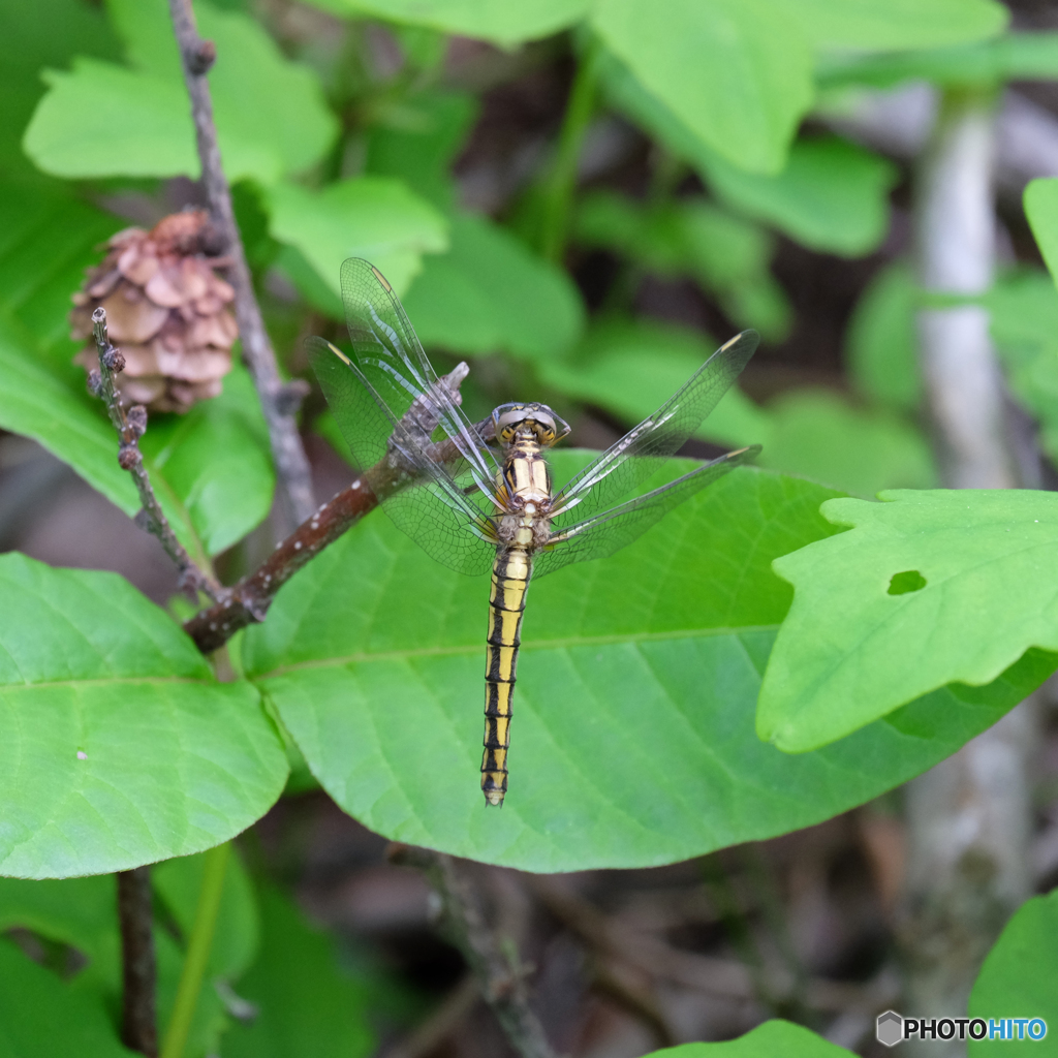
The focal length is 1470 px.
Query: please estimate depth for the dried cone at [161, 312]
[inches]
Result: ~6.6 inches.
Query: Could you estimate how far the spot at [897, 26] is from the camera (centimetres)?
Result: ~22.4 centimetres.
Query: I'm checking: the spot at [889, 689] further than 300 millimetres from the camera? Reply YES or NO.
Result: NO.
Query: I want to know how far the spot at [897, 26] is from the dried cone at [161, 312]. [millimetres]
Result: ~125 millimetres.
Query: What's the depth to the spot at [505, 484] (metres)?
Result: ~0.169 metres.
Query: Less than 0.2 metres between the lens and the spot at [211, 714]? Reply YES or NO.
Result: YES.
